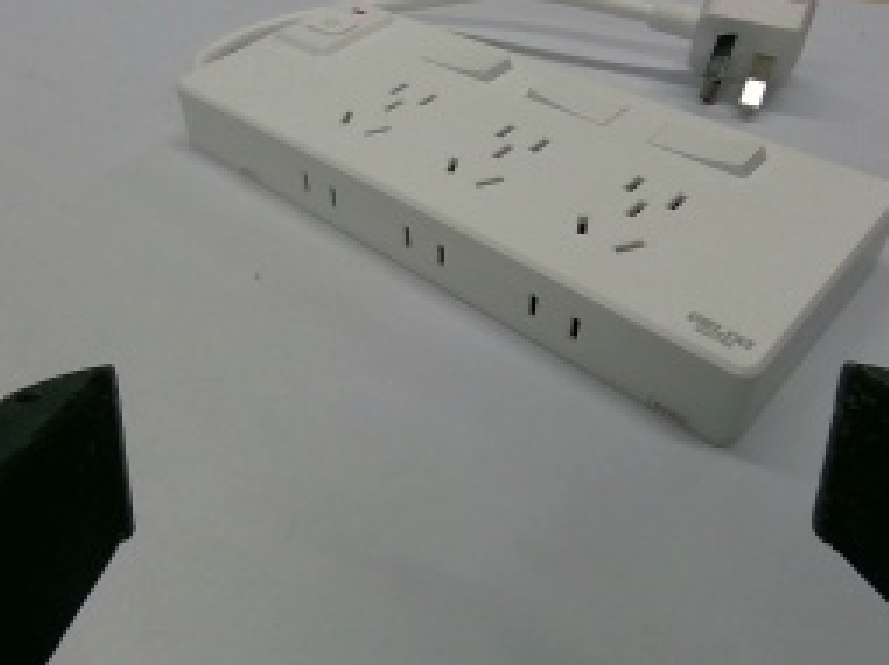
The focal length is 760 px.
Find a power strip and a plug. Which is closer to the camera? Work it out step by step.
Power strip: pixel (659, 243), depth: about 18.6 cm
Plug: pixel (754, 22), depth: about 25.4 cm
Compare the depths: 18.6 < 25.4
Closer to the camera: power strip
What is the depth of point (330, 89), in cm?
25.1
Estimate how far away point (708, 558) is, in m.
0.15
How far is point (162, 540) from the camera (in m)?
0.17
